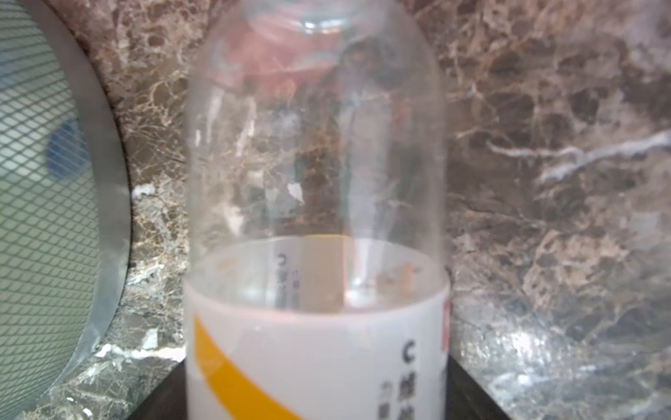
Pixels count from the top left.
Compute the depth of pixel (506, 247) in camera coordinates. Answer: about 10.3 centimetres
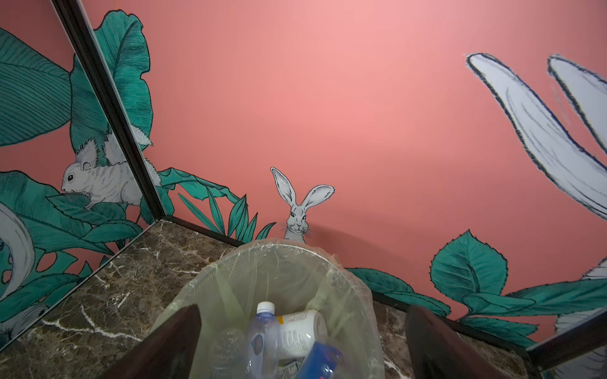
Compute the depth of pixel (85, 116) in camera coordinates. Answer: about 54.0 centimetres
